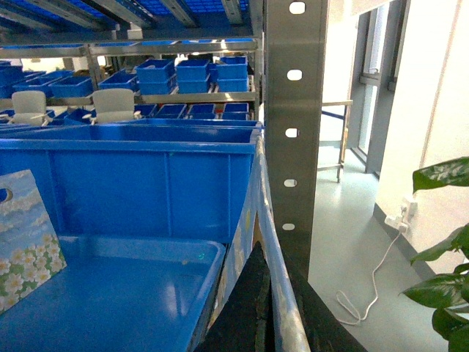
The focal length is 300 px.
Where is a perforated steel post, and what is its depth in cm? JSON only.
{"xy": [293, 111], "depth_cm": 25.4}
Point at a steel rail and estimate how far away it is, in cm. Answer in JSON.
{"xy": [294, 147], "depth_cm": 26.4}
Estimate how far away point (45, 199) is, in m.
0.49
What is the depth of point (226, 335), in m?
0.06
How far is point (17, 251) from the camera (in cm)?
37.7
